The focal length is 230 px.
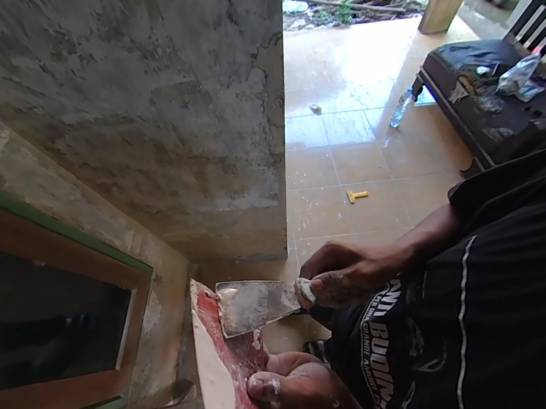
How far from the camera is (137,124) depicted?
0.536m

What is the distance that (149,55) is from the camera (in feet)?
1.352

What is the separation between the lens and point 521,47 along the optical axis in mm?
1819

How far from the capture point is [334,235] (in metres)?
1.550

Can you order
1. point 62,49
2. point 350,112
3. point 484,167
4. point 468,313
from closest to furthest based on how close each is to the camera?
point 468,313
point 62,49
point 484,167
point 350,112

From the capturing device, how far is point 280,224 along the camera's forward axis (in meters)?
1.057

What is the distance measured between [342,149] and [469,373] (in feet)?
5.838

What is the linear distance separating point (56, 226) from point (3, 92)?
1.031ft

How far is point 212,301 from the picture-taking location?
0.209 m

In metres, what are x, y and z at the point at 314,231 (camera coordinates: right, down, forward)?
(0.279, 0.180, 1.549)

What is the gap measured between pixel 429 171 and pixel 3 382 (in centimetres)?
273.1

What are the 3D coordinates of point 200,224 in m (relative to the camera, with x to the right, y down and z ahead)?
(-0.314, 0.086, 1.003)

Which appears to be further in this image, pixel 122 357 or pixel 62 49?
pixel 122 357

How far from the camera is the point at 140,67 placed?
0.430 m

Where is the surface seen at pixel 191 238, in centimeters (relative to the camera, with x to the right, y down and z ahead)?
(-39.6, 16.6, 112.9)

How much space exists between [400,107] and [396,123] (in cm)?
15.0

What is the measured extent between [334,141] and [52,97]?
177.1 cm

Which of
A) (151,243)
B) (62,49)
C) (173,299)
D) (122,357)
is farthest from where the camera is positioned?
(173,299)

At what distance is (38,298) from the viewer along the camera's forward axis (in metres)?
1.231

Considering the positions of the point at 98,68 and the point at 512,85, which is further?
the point at 512,85

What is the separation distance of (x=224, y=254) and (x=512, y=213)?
1.285 meters

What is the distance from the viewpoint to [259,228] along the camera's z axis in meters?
1.081

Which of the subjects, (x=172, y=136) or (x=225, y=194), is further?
(x=225, y=194)
